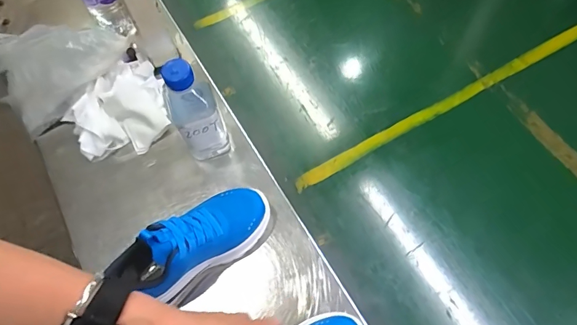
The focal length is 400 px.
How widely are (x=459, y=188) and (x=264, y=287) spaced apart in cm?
29.4

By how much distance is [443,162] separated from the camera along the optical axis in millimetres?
563

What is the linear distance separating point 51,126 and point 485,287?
639mm

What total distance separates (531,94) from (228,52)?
52.2 centimetres

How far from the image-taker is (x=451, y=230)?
1.720 ft

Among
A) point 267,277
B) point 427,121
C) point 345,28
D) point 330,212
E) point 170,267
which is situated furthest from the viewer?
point 345,28

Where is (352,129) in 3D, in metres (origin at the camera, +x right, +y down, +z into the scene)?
(0.097, -0.050, 0.607)

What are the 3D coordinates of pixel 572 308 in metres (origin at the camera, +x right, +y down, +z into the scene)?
(0.343, 0.176, 0.483)

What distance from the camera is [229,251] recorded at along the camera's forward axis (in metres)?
0.473

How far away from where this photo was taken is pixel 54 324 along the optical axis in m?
0.286

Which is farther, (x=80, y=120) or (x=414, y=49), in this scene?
(x=414, y=49)

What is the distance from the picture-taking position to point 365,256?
0.518m

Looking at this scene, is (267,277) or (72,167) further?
(72,167)

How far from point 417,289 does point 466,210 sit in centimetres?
12.6

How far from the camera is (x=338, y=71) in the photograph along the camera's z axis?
65.6cm

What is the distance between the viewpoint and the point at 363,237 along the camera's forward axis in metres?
0.527

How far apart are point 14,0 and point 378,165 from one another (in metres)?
0.692

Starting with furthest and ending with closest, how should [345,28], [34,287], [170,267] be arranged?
[345,28] → [170,267] → [34,287]

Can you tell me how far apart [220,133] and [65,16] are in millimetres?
467

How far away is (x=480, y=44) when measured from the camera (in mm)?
1071

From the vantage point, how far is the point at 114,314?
292 mm

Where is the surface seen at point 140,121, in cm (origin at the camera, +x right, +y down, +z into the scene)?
(-21.2, -5.9, 57.2)
